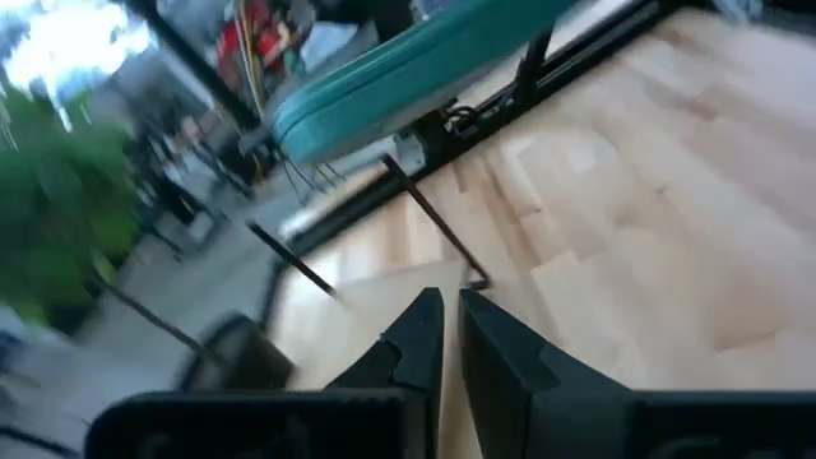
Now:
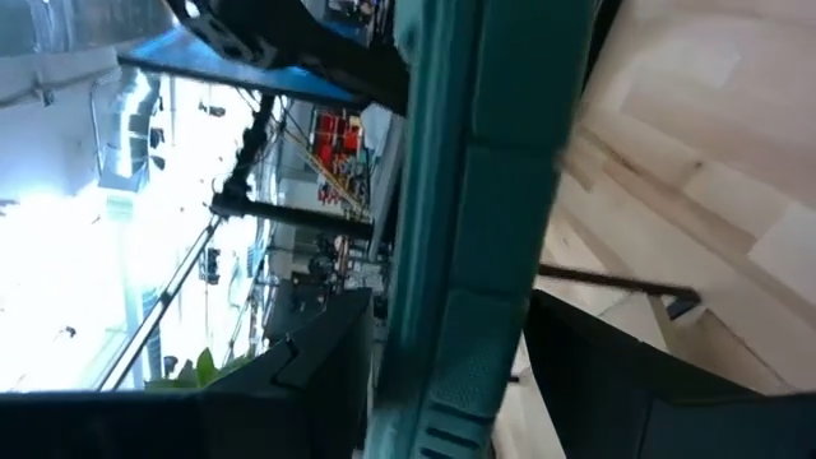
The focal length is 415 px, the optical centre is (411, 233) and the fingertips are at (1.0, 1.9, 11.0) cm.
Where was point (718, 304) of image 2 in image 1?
[498, 292]
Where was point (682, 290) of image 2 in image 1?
[485, 274]
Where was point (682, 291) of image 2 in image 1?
[484, 276]
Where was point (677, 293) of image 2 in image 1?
[482, 275]
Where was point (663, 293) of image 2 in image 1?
[475, 269]
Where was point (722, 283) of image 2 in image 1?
[508, 281]
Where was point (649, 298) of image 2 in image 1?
[465, 266]
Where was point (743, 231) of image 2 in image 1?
[537, 257]
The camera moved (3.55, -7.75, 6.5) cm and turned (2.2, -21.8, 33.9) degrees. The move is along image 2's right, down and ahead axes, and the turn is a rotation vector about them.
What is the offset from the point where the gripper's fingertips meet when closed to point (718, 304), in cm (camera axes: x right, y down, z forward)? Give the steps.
In image 1: (498, 292)
Lens distortion: small
Corrected for the turn = (498, 292) rotated by (-2.2, 21.8, -33.9) degrees = (706, 198)
Parallax in y = 198 − 304 = -106 px
Pixels from centre = 198 − 233 = -35 px
Depth = (focal length × move down − pixels from centre × move ahead) ÷ parallax = (415 × (-7.75) − (-35) × 6.5) ÷ (-106) = (-3216.25 − (-227.5)) ÷ (-106) = -2988.75 ÷ (-106) = 28.2 cm
Right of the camera ≈ 21.2 cm
Down from the camera ≈ 4.9 cm
From the fingertips = (right, down, depth) − fingertips = (21.2, 4.9, 28.2) − (1.0, 1.9, 11.0) = (20.2, 3.0, 17.2) cm
Between the fingers? no
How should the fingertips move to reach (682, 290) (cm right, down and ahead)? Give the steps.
In image 1: (485, 274)
Lens distortion: small
Corrected for the turn = (485, 274) rotated by (-2.2, 21.8, -33.9) degrees = (678, 190)
Parallax in y = 190 − 290 = -100 px
Pixels from centre = 190 − 233 = -43 px
Depth = (focal length × move down − pixels from centre × move ahead) ÷ parallax = (415 × (-7.75) − (-43) × 6.5) ÷ (-100) = (-3216.25 − (-279.5)) ÷ (-100) = -2936.75 ÷ (-100) = 29.4 cm
Right of the camera ≈ 19.5 cm
Down from the camera ≈ 4.1 cm
From the fingertips = (right, down, depth) − fingertips = (19.5, 4.1, 29.4) − (1.0, 1.9, 11.0) = (18.5, 2.2, 18.4) cm
Between the fingers? no
